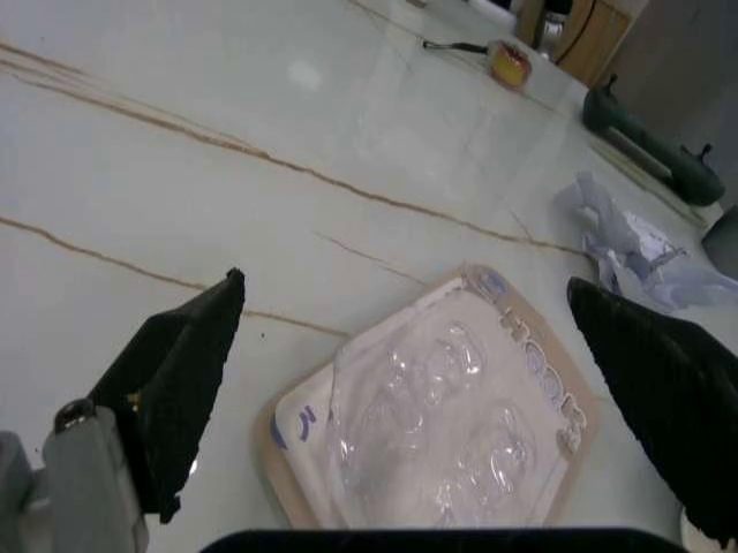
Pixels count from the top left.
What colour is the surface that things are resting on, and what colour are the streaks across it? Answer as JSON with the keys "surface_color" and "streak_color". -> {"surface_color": "white", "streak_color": "brown"}
Which is nearer to us in this shot, the white packet near 640,256 or the spot at pixel 319,455? -> the spot at pixel 319,455
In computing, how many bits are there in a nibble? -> Four bits
Estimate depth: the spot at pixel 603,224. -> approximately 320 millimeters
Work out how far the spot at pixel 603,224 is from the spot at pixel 319,455. -> approximately 291 millimeters
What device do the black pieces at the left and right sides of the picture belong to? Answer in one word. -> Gripper
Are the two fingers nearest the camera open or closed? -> Open, with a wide gap
Judging from the image, how far is the white packet near 640,256 from the spot at pixel 317,30? -> approximately 318 millimeters
